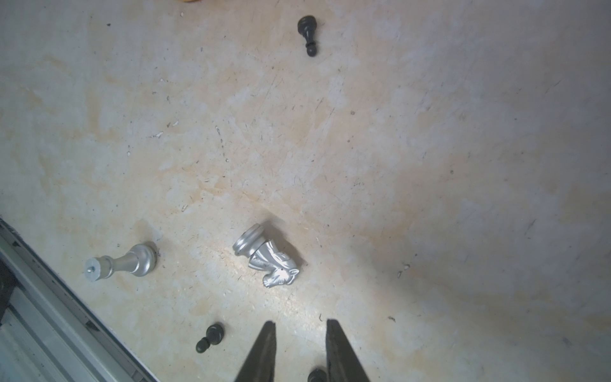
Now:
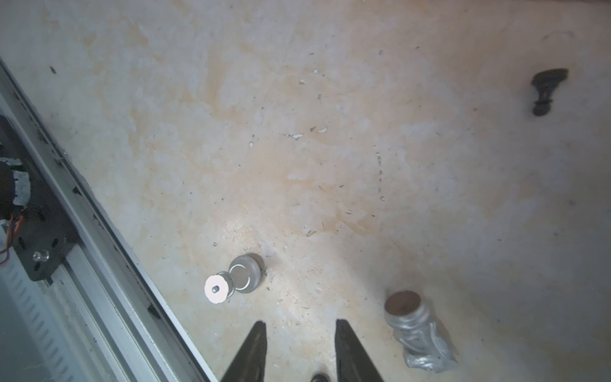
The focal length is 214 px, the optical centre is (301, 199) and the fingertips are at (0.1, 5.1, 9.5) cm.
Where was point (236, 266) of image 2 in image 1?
[127, 253]
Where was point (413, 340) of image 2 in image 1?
[254, 260]
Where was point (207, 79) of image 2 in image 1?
[88, 114]
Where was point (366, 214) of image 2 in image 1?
[219, 177]
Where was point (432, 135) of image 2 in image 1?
[249, 98]
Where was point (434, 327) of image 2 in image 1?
[271, 245]
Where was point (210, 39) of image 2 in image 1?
[84, 83]
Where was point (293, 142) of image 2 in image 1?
[157, 140]
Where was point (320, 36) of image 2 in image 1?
[159, 52]
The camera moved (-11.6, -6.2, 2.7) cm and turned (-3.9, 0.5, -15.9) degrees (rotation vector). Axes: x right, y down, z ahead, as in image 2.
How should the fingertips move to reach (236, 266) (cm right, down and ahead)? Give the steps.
In image 1: (127, 253)
Lens distortion: small
With the camera's turn undone = (127, 253) rotated by (3.9, -0.5, 15.9) degrees = (119, 189)
Disparity in x = 119 - 236 = -117 px
Pixels from centre = 119 - 301 = -182 px
Depth = (focal length · move right - pixels from centre · move ahead) / disparity = (214 · (-11.6) - (-182) · 2.7) / (-117) = (-2482.4 - (-491.4)) / (-117) = -1991 / (-117) = 17.0 cm
Right of the camera ≈ -5.2 cm
Down from the camera ≈ 5.0 cm
Offset = (right, down, depth) - fingertips = (-5.2, 5.0, 17.0) - (0.1, 5.1, 9.5) = (-5.3, -0.1, 7.5) cm
Between the fingers? no
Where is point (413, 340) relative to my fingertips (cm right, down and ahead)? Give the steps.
In image 1: (254, 260)
Lens distortion: small
With the camera's turn undone = (254, 260) rotated by (3.9, -0.5, 15.9) degrees = (240, 230)
Disparity in x = 240 - 413 = -173 px
Pixels from centre = 240 - 301 = -61 px
Depth = (focal length · move right - pixels from centre · move ahead) / disparity = (214 · (-11.6) - (-61) · 2.7) / (-173) = (-2482.4 - (-164.7)) / (-173) = -2317.7 / (-173) = 13.4 cm
Right of the camera ≈ 7.0 cm
Down from the camera ≈ 8.2 cm
Offset = (right, down, depth) - fingertips = (7.0, 8.2, 13.4) - (0.1, 5.1, 9.5) = (6.9, 3.1, 3.9) cm
Between the fingers? no
